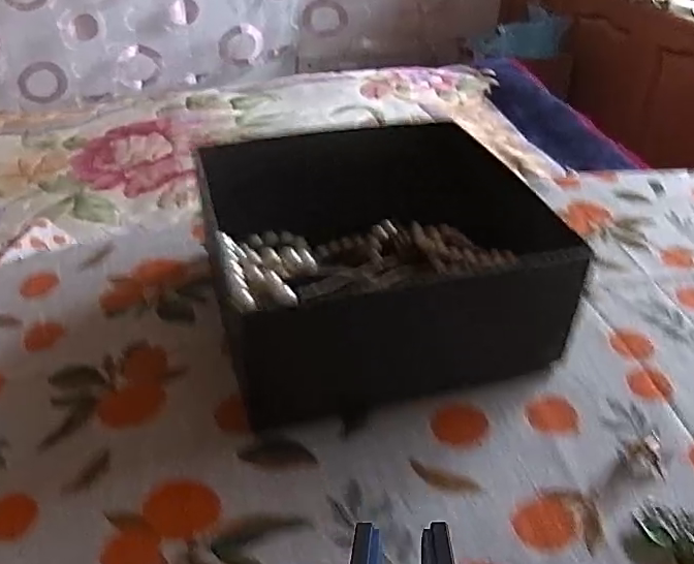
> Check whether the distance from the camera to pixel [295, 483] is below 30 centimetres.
yes
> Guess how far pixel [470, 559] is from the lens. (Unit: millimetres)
177 millimetres
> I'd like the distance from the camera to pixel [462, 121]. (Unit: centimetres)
121.4 centimetres
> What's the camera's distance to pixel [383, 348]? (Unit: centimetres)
20.9 centimetres
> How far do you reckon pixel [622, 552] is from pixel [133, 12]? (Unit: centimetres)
204.7 centimetres
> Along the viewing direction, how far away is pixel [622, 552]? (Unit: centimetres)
17.6 centimetres
